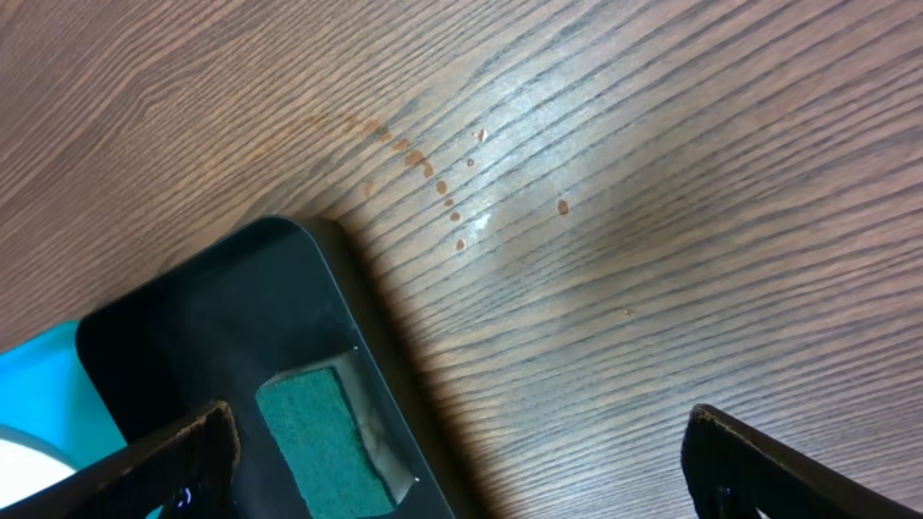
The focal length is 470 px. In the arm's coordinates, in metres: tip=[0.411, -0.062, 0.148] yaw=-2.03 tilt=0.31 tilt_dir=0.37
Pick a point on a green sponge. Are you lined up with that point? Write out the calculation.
Green sponge: at (303, 404)
Spot straight below the gripper: (528, 261)
Gap right in the picture: about -0.118 m
Gap up in the picture: about -0.083 m
Picture right, in the arm's axes = (cos(yaw), sin(yaw)) = (cos(-2.03), sin(-2.03)) = (-0.443, -0.896)
Picture up, in the arm's axes = (-sin(yaw), cos(yaw)) = (0.896, -0.443)
Move = gap right * picture right + gap up * picture up = -0.118 * (-0.443, -0.896) + (-0.083) * (0.896, -0.443) = (-0.022, 0.142) m
Goal = tip + move = (0.411, -0.062) + (-0.022, 0.142) = (0.389, 0.080) m
Distance to move = sqrt((-0.022)^2 + 0.142^2) = 0.144 m
Lined up (within 0.02 m)? 0.144 >= 0.02, so no
